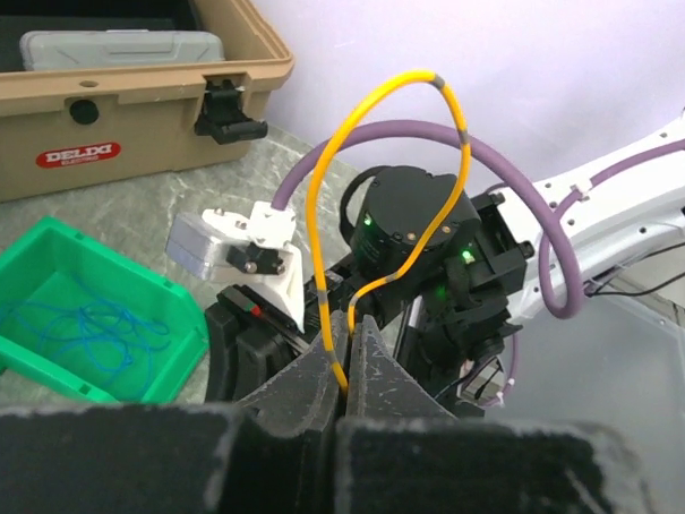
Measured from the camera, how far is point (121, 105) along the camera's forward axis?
1.590 feet

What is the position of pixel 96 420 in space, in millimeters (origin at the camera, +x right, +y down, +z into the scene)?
(-17, 11, 35)

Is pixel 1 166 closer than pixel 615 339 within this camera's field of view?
Yes

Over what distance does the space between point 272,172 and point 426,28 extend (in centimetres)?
27.9

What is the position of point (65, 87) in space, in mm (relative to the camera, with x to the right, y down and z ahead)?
(-229, -140, 421)

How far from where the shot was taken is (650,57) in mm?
562

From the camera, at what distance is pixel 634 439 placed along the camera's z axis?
2.172 feet

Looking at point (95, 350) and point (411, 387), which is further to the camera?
point (95, 350)

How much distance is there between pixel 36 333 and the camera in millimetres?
468

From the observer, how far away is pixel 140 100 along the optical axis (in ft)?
1.531

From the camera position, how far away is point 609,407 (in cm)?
68.0

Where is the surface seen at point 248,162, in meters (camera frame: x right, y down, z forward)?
(-0.128, -0.130, 0.687)

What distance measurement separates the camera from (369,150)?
2.562 feet

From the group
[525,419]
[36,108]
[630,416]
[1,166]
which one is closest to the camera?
[36,108]

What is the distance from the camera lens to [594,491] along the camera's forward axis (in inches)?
1.16

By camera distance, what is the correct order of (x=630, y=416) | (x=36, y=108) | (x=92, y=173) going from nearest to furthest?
(x=36, y=108)
(x=92, y=173)
(x=630, y=416)

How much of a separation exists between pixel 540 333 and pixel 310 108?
19.27 inches

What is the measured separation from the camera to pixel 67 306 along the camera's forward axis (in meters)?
0.492

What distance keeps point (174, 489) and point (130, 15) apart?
0.697m

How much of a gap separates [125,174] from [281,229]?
0.402m

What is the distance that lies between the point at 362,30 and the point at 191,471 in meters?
0.698

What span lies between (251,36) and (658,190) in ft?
1.523

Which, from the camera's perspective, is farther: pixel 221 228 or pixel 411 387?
pixel 221 228
